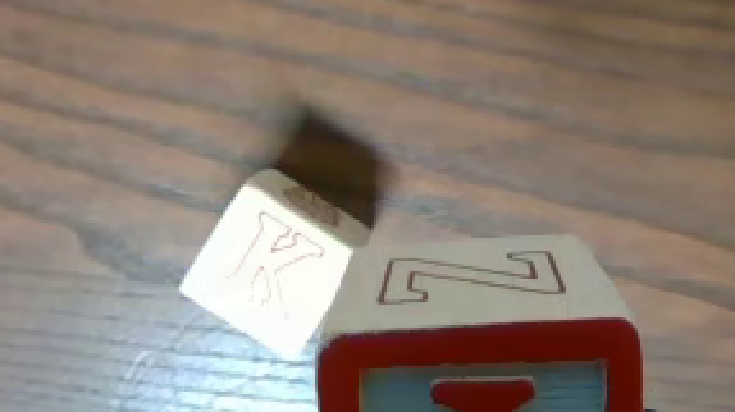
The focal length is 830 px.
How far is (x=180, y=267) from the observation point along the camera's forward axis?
219 mm

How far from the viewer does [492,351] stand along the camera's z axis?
0.076 meters

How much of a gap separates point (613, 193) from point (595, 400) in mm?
137

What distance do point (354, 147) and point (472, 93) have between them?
3.2 centimetres

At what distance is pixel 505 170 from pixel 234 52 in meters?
0.073

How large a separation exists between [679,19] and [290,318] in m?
0.118

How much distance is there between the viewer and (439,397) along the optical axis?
0.078 metres

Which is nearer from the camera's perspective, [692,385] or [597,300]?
[597,300]

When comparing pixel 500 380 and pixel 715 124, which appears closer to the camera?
pixel 500 380

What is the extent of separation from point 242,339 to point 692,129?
12.7 centimetres

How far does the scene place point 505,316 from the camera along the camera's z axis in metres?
0.078

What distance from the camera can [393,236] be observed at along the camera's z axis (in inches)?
8.37

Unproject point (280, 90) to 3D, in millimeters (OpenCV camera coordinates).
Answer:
(-21, -29, 210)

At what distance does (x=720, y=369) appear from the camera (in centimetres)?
20.9

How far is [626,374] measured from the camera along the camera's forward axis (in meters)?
0.076

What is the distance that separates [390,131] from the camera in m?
0.209

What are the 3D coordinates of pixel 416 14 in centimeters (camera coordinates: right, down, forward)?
(1.3, -4.7, 20.4)

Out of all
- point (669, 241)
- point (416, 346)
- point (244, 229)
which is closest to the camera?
point (416, 346)

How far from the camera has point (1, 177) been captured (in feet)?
0.721

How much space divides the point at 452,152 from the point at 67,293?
105mm

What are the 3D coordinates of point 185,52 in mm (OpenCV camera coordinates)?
(-44, -38, 211)

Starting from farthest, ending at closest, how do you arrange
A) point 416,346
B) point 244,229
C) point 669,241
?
point 669,241, point 244,229, point 416,346

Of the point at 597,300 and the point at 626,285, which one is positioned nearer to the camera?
the point at 597,300
